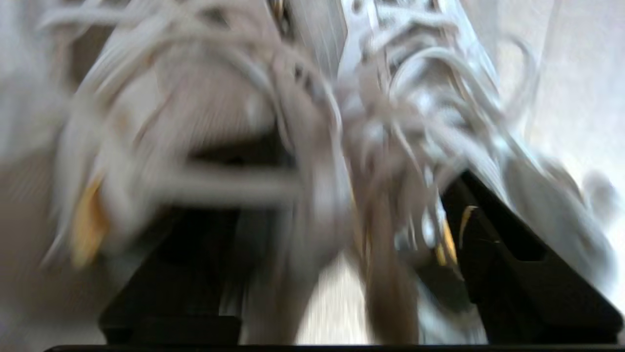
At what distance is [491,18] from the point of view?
189mm

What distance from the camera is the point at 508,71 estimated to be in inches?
7.89

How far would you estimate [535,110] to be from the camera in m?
0.213

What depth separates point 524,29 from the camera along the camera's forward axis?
0.193m

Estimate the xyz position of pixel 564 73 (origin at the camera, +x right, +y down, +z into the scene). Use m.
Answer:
(0.166, -0.069, 0.207)

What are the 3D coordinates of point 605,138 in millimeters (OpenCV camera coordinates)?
(216, -29, 230)

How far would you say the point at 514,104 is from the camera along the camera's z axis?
0.689 feet

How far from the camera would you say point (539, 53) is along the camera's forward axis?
199 mm

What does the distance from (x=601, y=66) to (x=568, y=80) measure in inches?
0.98

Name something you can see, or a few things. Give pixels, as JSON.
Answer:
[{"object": "sneakers", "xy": [312, 97]}]

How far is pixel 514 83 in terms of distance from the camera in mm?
204

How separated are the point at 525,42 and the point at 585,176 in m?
0.121

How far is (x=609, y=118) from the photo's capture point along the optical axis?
225 millimetres
